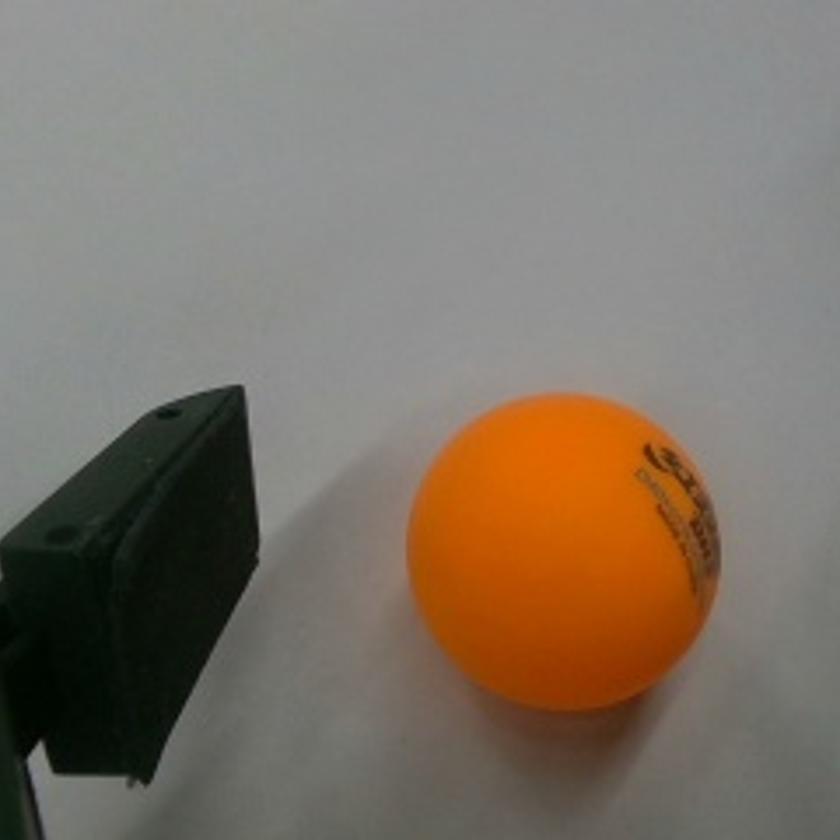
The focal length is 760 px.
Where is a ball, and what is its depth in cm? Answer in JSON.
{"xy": [558, 547], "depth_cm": 8.5}
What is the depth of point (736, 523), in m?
0.130
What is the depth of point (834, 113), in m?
0.204
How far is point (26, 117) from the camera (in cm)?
16.0
